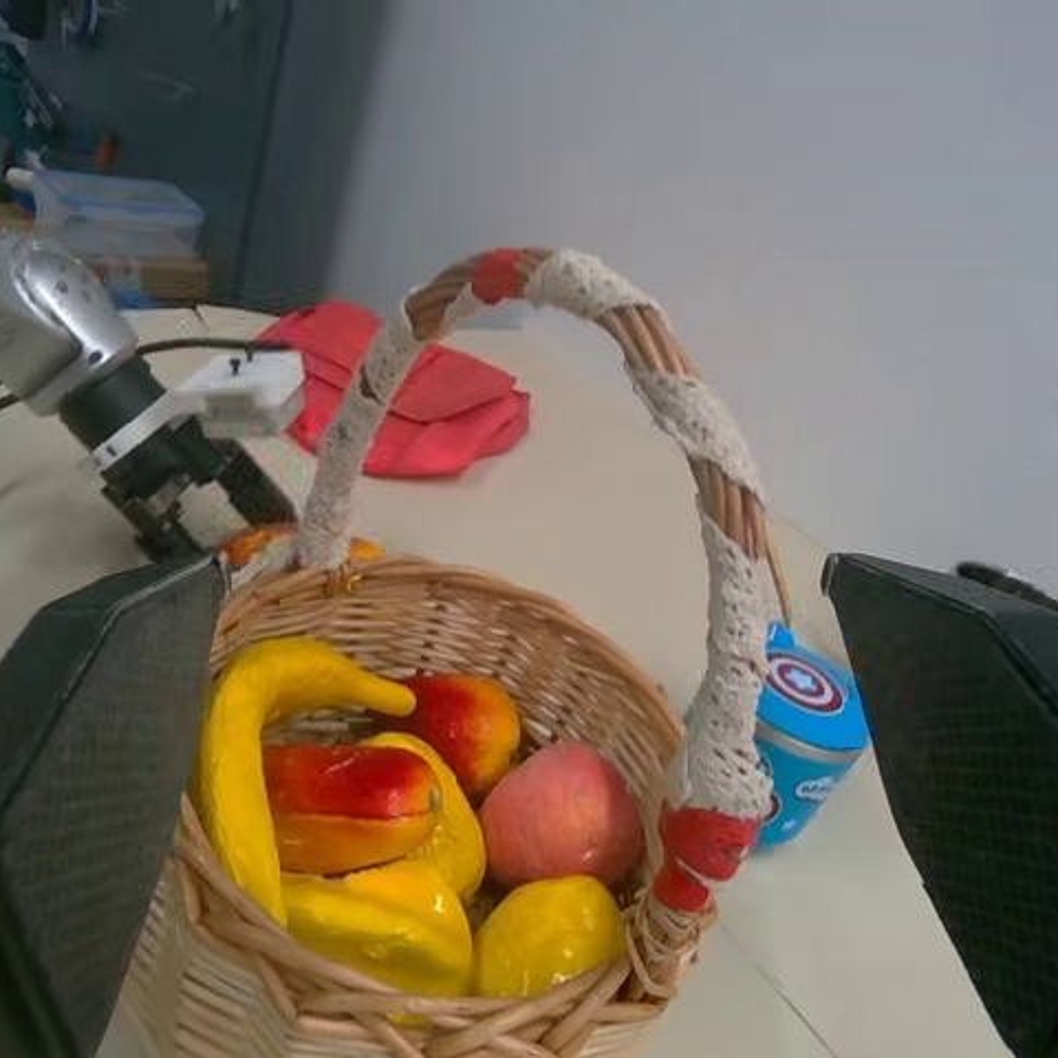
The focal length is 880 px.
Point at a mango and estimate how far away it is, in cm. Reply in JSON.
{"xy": [351, 805], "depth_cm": 27.6}
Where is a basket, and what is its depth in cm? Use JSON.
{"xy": [219, 986], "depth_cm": 22.0}
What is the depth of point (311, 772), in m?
0.287
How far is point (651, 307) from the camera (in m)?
0.207
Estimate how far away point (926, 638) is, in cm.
8.0
